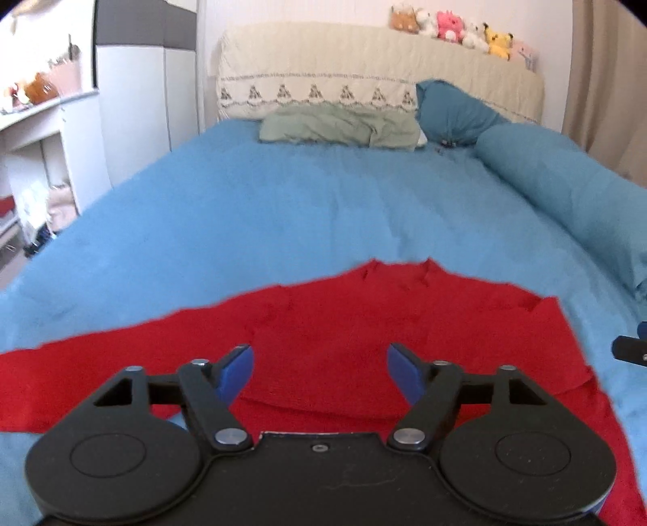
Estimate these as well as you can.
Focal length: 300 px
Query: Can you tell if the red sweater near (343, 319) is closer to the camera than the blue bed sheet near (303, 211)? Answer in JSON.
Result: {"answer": true}
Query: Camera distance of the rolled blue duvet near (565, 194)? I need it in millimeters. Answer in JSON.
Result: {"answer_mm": 522}
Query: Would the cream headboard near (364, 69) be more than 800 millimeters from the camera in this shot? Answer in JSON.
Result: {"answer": true}
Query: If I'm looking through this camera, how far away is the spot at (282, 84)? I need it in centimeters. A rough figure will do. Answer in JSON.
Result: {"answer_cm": 122}
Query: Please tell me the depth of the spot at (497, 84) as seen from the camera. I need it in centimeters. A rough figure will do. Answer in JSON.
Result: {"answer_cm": 110}
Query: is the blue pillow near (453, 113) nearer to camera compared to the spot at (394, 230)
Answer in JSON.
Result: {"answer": false}
